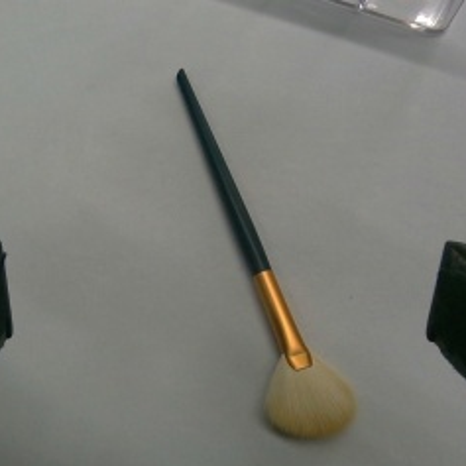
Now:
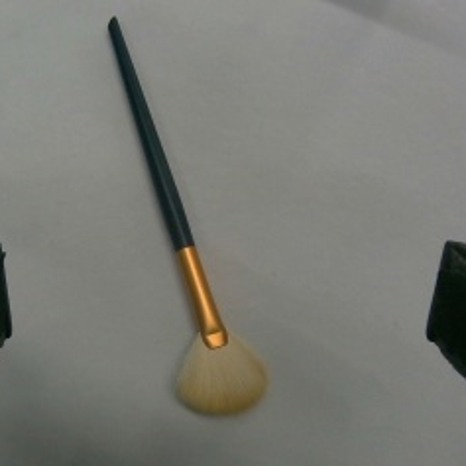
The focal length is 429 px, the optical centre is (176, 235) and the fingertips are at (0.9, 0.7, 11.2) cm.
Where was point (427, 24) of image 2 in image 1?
out of view
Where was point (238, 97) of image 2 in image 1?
[301, 134]
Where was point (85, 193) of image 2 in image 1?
[160, 223]
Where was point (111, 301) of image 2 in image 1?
[191, 325]
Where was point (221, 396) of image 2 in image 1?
[311, 416]
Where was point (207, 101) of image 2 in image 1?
[271, 138]
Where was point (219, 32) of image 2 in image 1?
[278, 79]
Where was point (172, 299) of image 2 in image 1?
[252, 323]
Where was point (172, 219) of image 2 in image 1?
[247, 245]
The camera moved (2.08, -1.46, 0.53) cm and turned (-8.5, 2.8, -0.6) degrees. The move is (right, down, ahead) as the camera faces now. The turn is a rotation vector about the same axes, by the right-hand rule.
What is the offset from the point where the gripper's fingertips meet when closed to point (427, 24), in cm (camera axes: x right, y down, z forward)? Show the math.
Same point in image 1: out of view, so can't triangulate
Depth by eye ≈ 18.8 cm
Right of the camera ≈ 11.1 cm
Down from the camera ≈ -9.4 cm
From the fingertips = (right, down, depth) - fingertips = (11.1, -9.4, 18.8) - (0.9, 0.7, 11.2) = (10.2, -10.1, 7.6) cm
Is that point where the fingertips would close? no
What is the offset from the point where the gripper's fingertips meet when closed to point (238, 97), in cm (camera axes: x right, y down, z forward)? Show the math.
Same point in image 1: (301, 134)
Lens distortion: small
Without the rotation = (301, 134) rotated by (8.5, -2.8, 0.6) degrees = (285, 67)
Shift in x = 285 - 238 = 47 px
Pixels from centre = 285 - 176 = 109 px
Depth = (focal length × move right - pixels from centre × move ahead) / shift = (429 × 2.08 - 109 × 0.53) / 47 = (892.32 - 57.77) / 47 = 834.55 / 47 = 17.8 cm
Right of the camera = (x - centre x) × depth / focal length = (238 - 176) × 17.8 / 429 = 2.6 cm
Down from the camera = (y - centre y) × depth / focal length = (97 - 235) × 17.8 / 429 = -5.7 cm
From the fingertips = (right, down, depth) - fingertips = (2.6, -5.7, 17.8) - (0.9, 0.7, 11.2) = (1.7, -6.4, 6.6) cm
Is that point where the fingertips would close? no
